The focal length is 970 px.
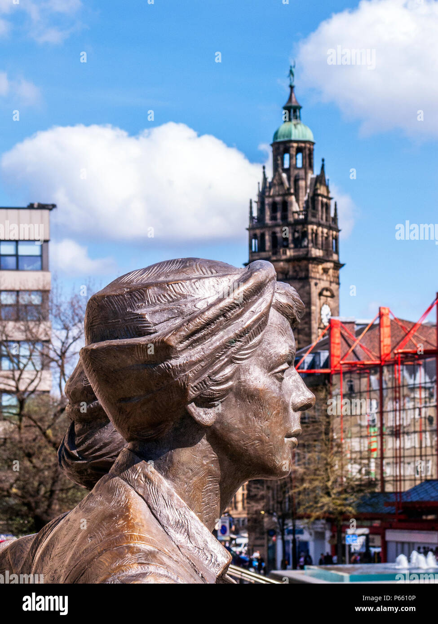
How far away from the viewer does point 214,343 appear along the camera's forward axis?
2.03 m

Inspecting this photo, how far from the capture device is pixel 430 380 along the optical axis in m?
49.2

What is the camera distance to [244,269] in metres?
2.16

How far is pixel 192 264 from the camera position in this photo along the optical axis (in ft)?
7.07

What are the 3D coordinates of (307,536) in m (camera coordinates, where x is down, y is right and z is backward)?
(13.48, 5.28, -58.19)

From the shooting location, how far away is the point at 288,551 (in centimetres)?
6022

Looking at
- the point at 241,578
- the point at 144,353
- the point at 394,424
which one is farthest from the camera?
the point at 394,424

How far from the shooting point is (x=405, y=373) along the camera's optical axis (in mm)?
52344

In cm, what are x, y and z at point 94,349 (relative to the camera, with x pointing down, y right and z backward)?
(8, -26, -203)

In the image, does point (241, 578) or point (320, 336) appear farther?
point (320, 336)

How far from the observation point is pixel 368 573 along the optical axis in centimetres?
2017

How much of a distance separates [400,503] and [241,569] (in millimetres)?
35960

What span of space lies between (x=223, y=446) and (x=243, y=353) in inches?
8.1

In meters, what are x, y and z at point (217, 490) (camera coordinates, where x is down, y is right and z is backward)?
(0.39, 0.00, -2.12)

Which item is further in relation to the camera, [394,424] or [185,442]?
[394,424]

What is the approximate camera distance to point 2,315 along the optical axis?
26688mm

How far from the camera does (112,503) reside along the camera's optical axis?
197 cm

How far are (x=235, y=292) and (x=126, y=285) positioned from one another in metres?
0.24

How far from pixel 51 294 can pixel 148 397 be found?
954 inches

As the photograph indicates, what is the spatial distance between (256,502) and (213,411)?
62791mm

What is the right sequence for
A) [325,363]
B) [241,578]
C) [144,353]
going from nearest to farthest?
[144,353]
[241,578]
[325,363]

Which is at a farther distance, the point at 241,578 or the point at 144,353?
the point at 241,578

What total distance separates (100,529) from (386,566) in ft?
74.5
